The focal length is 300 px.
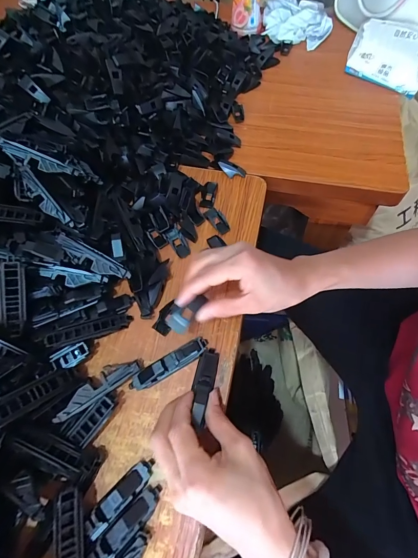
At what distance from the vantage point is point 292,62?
51.7 cm

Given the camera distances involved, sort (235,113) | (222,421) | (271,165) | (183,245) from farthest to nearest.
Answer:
(235,113), (271,165), (183,245), (222,421)

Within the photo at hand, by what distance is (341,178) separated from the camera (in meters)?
0.402

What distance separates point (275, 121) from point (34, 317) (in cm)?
42.5

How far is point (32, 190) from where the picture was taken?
34.5 centimetres

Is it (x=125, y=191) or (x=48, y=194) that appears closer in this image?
(x=48, y=194)

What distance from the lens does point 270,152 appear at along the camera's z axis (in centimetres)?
43.4

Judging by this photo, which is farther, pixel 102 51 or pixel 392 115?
pixel 392 115

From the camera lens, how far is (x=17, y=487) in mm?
276

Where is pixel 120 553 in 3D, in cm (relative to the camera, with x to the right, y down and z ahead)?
(-6.5, 20.9, 27.1)

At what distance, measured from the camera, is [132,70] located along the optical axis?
41.3 cm

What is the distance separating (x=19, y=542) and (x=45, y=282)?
21.0 cm

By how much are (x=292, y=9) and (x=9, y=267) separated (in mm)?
658

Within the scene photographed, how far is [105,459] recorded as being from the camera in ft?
1.005

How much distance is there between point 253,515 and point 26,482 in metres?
0.181

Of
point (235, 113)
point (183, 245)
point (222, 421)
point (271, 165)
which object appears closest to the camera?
point (222, 421)

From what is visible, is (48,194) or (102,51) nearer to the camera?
(48,194)

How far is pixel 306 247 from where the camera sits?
1.723ft

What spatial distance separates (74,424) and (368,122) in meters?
0.554

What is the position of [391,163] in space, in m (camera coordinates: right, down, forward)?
(0.271, -0.172, 0.401)

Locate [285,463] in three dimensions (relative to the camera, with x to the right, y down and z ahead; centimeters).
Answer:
(15.0, 34.0, 59.6)

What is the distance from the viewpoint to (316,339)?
1.647ft

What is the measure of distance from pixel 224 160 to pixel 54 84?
24.8 cm
